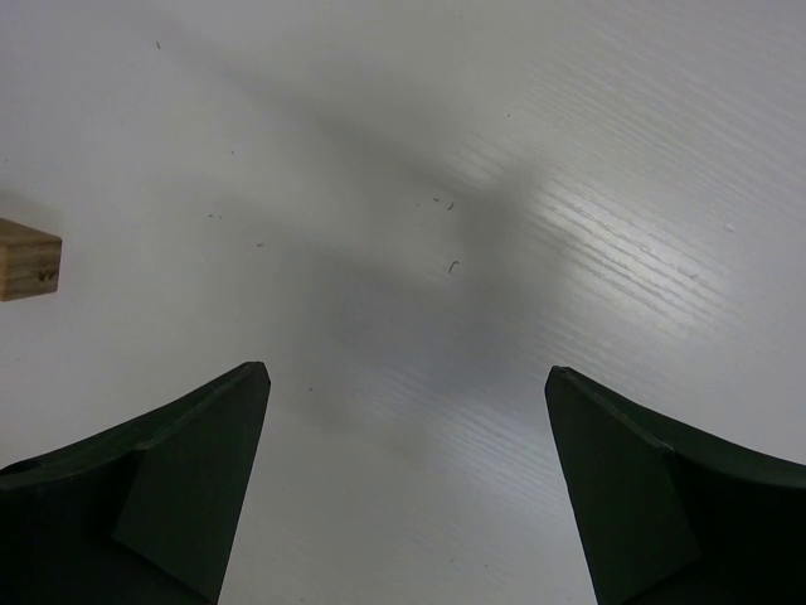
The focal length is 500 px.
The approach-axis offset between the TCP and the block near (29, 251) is 9.6 cm.
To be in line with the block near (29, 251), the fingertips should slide 18.0 cm to the left.
